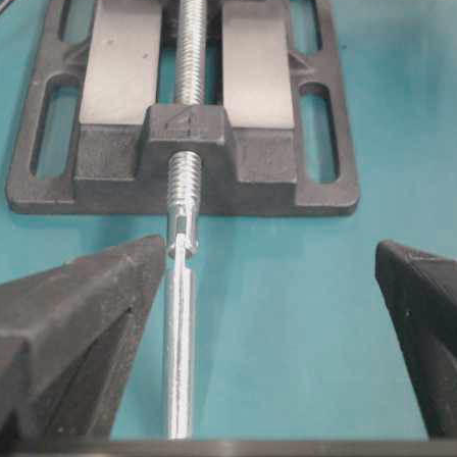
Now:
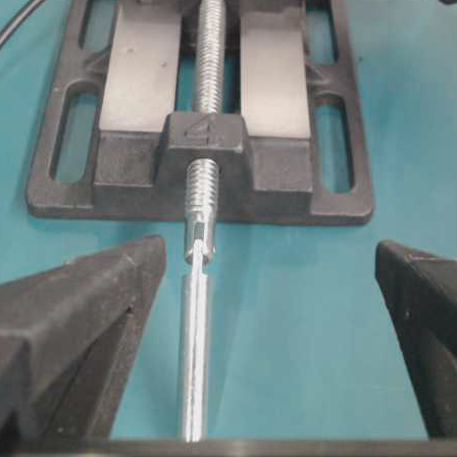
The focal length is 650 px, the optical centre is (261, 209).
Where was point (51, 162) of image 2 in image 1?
[32, 157]
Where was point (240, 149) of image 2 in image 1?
[222, 141]
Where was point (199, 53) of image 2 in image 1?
[180, 44]
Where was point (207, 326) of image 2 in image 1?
[191, 321]
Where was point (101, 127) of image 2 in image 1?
[82, 120]
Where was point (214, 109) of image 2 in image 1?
[196, 101]
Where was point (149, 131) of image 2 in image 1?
[130, 123]
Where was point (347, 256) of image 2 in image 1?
[333, 247]
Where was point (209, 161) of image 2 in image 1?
[191, 154]
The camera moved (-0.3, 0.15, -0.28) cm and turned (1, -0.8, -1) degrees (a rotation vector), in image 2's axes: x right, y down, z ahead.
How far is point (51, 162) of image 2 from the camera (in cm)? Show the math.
In image 1: (32, 157)
Lens distortion: small
Without the rotation = (32, 157) rotated by (-1, 0.8, 1) degrees = (43, 165)
Shift in x = 43 - 51 = -8 px, too small to triangulate
Depth ≈ 31.1 cm
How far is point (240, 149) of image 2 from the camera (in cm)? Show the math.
In image 1: (222, 141)
Lens distortion: small
Without the rotation = (222, 141) rotated by (-1, 0.8, 1) degrees = (232, 152)
Shift in x = 232 - 240 = -8 px, too small to triangulate
Depth ≈ 27.2 cm
